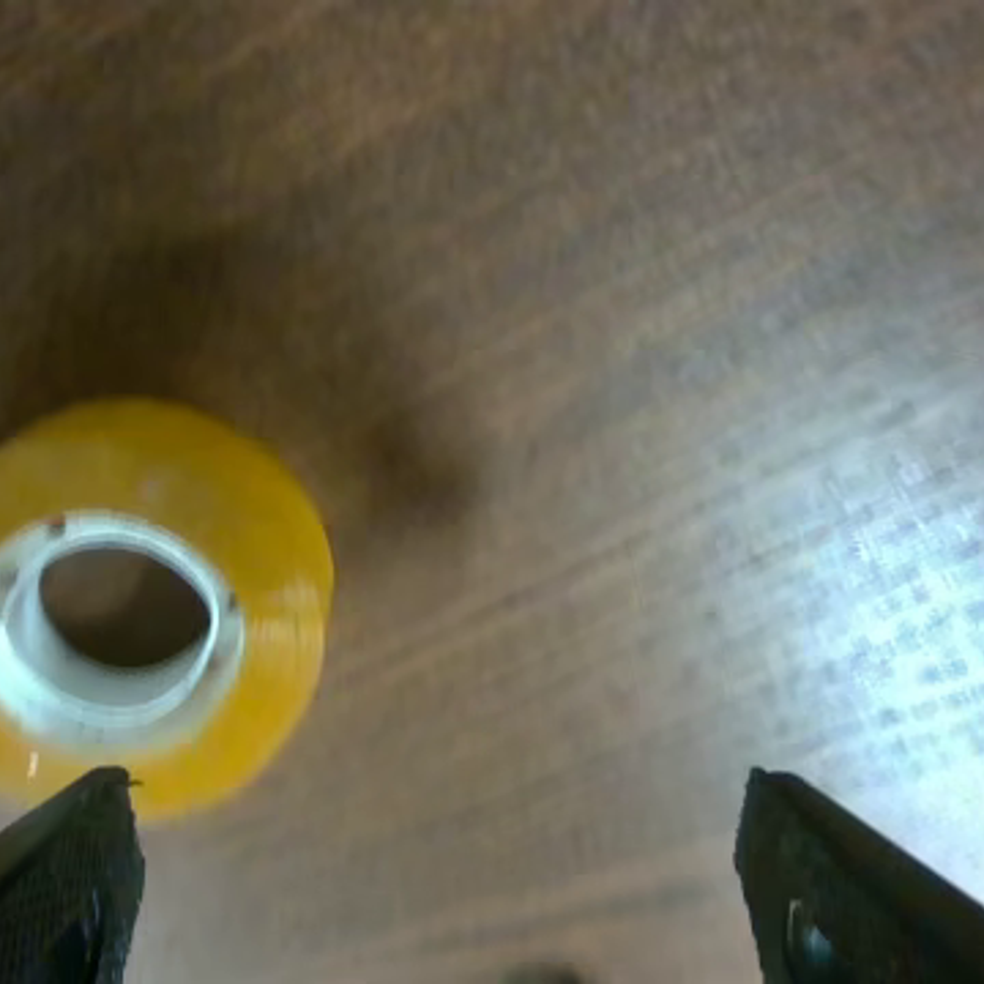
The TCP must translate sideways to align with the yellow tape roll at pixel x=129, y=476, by 37 mm to the left.
